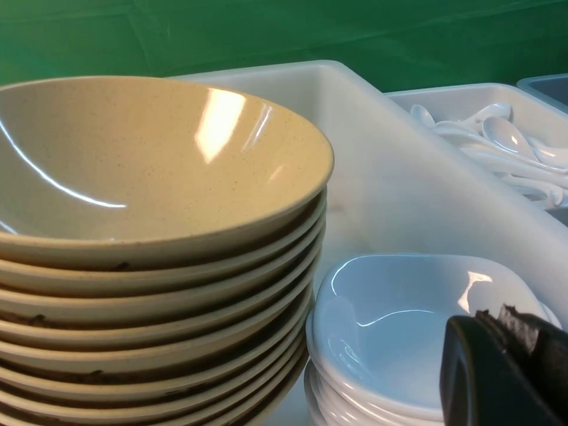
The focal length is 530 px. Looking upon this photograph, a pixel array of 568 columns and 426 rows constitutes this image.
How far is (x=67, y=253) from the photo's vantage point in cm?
20.2

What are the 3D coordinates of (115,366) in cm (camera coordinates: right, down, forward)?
(-7.3, 6.7, 23.3)

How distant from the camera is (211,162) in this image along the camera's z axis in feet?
1.184

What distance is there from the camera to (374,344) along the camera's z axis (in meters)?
0.311

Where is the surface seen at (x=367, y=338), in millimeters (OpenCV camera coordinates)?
(49, 74, 313)

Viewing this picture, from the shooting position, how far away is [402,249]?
1.554ft

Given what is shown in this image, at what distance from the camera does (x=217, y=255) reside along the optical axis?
229mm

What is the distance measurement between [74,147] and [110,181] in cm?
3.1

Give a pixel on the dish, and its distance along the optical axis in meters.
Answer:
(400,319), 0.330 meters

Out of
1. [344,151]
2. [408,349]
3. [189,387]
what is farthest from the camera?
[344,151]

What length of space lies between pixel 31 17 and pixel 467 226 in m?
0.486

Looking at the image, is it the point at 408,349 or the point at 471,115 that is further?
the point at 471,115

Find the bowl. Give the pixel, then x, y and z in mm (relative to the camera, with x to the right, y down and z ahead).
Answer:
[103,160], at (-119, -35, 357)

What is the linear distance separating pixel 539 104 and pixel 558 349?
2.055 ft

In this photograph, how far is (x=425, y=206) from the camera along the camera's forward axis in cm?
43.1

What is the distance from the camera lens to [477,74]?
0.695 m

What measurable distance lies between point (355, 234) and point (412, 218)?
0.376 feet

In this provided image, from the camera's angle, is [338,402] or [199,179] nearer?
[338,402]

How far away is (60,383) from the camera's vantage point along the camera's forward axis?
237 millimetres
